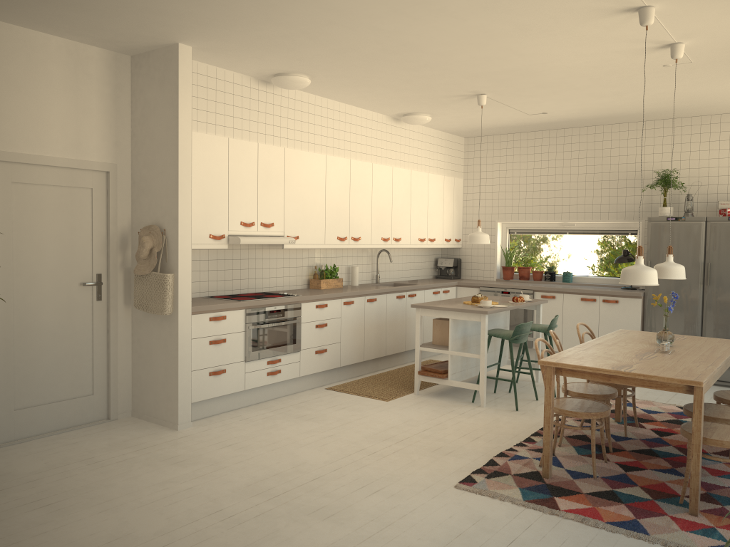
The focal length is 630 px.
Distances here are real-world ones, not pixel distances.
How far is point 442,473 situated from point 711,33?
344cm

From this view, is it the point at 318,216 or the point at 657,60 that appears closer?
the point at 657,60

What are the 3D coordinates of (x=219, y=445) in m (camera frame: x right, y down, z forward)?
(-1.03, 1.25, 4.47)

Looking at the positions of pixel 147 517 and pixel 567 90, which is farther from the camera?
pixel 567 90

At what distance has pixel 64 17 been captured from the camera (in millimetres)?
4147

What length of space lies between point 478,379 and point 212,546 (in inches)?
128

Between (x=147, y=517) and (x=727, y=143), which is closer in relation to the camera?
(x=147, y=517)

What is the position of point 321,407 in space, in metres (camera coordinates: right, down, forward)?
(-0.38, 1.21, 5.53)

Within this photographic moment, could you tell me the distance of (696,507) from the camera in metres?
3.40

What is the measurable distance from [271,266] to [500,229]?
363 cm

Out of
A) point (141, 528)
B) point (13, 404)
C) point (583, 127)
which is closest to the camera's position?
point (141, 528)

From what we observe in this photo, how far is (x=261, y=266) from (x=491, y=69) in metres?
2.82

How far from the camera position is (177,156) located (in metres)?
4.70

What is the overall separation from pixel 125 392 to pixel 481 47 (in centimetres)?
387

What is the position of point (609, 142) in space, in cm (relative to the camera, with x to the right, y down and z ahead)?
(295, -153, 762)

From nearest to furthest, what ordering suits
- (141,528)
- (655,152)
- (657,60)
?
(141,528) < (657,60) < (655,152)

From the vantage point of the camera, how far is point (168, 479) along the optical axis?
3.83 m

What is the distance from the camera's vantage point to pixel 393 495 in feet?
12.0

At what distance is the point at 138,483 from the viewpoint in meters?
3.77

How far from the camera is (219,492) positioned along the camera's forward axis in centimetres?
365

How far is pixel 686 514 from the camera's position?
3.44 metres

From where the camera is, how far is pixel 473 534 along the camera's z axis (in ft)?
10.4

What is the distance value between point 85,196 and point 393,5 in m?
2.71
